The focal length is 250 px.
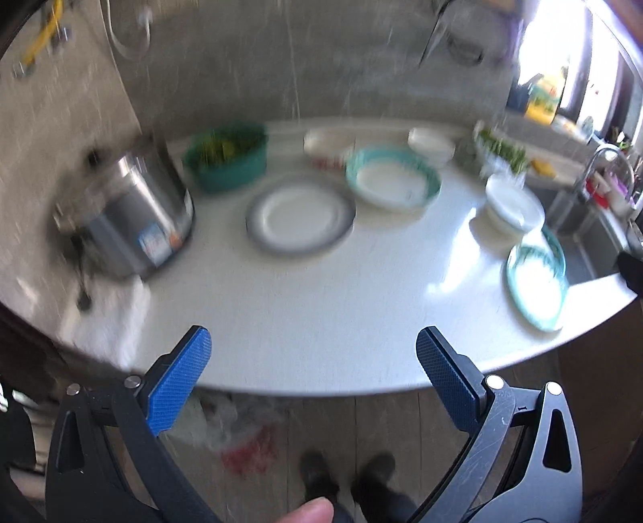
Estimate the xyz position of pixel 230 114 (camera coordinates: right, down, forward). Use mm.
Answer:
(-221, -379, 532)

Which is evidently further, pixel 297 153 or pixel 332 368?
pixel 297 153

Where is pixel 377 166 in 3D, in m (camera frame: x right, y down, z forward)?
(0.167, -0.257, 0.626)

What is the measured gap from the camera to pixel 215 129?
57.1 centimetres

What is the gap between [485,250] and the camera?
45.8cm

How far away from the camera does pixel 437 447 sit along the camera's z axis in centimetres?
88.4

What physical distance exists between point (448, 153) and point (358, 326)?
1.711 feet

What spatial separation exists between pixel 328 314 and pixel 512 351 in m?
0.363

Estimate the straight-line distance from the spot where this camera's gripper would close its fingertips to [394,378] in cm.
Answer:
29.3

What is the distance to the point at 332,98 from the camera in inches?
19.42

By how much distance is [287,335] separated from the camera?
1.336 feet

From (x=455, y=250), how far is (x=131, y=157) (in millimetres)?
622

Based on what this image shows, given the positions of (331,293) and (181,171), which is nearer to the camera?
(331,293)

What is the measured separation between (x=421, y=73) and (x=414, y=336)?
554 millimetres

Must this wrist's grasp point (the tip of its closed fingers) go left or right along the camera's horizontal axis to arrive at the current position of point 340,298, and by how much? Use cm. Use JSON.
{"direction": "right", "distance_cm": 4.4}

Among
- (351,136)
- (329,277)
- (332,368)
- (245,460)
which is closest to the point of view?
(332,368)

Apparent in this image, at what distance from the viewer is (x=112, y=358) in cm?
31.8

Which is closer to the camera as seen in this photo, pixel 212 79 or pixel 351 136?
pixel 212 79

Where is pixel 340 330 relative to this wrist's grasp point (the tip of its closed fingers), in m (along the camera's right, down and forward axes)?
(0.041, 0.078, 0.270)

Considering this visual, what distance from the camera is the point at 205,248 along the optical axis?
0.521 m

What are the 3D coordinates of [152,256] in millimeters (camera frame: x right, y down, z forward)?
(-283, -9, 365)

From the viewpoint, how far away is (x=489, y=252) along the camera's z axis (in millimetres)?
455

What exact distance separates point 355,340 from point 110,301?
1.588 feet

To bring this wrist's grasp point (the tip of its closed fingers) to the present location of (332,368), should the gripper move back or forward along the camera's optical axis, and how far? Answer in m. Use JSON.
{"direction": "forward", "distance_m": 0.238}

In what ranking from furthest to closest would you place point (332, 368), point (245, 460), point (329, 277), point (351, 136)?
point (245, 460), point (351, 136), point (329, 277), point (332, 368)

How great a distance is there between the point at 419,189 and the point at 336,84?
0.325 m

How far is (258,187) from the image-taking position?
0.618 metres
